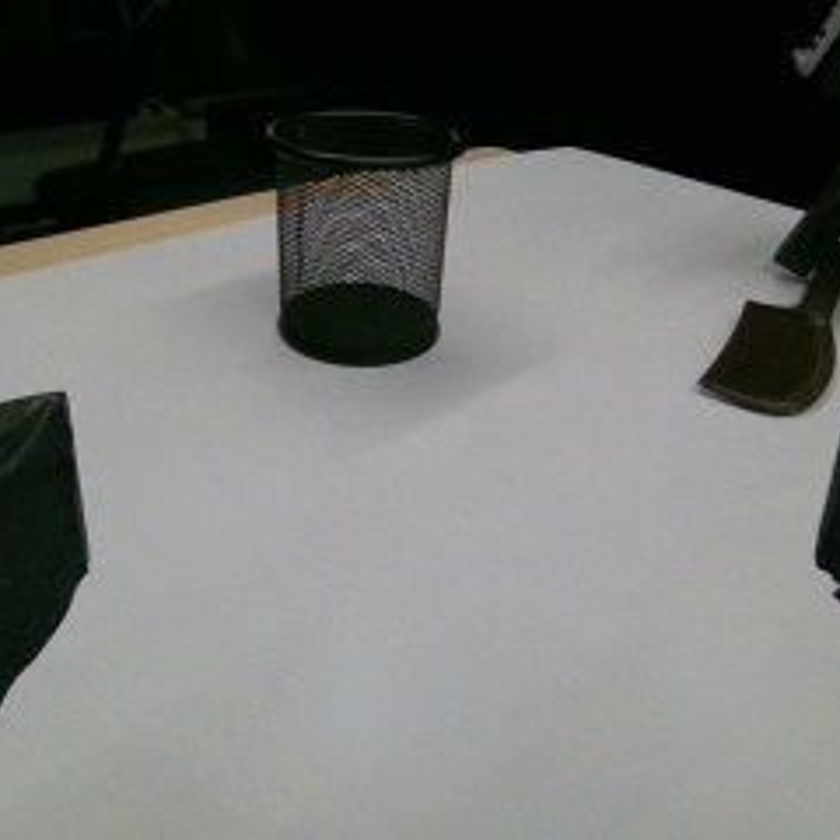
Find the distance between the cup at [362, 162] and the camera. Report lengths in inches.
12 in
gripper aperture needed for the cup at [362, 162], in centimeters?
7 cm
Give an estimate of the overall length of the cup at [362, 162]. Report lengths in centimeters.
13 cm
